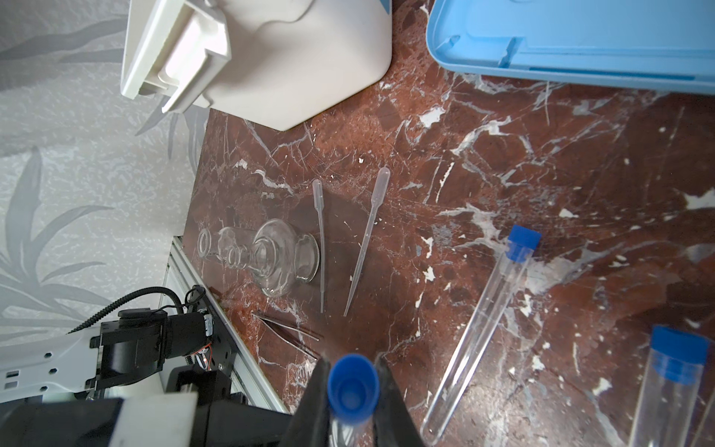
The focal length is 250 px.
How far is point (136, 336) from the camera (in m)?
0.336
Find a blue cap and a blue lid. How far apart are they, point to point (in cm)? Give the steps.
Blue cap: at (353, 382), depth: about 7.9 cm
Blue lid: at (641, 44), depth: about 13.5 cm
Offset in the image plane: about 20.7 cm
Depth offset = 13.5 - 7.9 = 5.6 cm
Straight-line distance = sqrt(offset in the image plane^2 + depth offset^2) = sqrt(20.7^2 + 5.6^2) = 21.4 cm
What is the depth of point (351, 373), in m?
0.079
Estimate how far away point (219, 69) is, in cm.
17.4
